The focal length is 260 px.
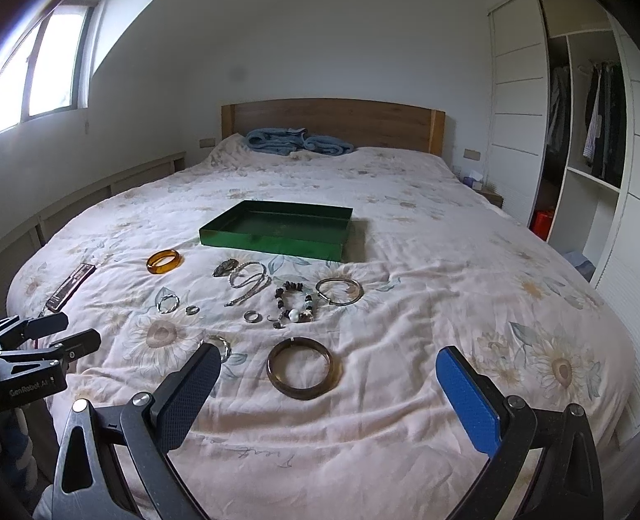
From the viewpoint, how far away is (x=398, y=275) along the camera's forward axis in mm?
415

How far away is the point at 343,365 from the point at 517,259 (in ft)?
1.670

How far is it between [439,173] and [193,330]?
5.074 feet

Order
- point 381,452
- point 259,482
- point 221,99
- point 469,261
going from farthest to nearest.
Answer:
1. point 221,99
2. point 469,261
3. point 381,452
4. point 259,482

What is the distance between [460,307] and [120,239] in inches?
31.40

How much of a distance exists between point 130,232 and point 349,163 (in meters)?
1.280

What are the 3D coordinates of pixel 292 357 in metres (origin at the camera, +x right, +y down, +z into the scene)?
(-0.032, 0.111, 0.274)

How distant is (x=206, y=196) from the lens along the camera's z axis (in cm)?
85.4

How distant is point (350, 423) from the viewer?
207mm

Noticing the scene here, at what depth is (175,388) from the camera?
0.212 ft

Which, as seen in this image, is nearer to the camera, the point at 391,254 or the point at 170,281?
the point at 170,281

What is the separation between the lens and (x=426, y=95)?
165.0cm

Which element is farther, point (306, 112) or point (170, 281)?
point (306, 112)

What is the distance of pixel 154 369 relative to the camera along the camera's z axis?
23.6 centimetres

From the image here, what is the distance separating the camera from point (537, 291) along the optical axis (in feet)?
1.187

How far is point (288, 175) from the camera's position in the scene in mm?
1143

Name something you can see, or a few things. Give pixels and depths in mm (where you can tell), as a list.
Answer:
- bed [447, 279]: 404 mm
- bead bracelet [296, 306]
- chain [249, 281]
- green tray [273, 242]: 466 mm
- dark bangle [304, 374]

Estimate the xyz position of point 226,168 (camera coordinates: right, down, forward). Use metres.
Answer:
(-0.585, -0.579, 1.453)
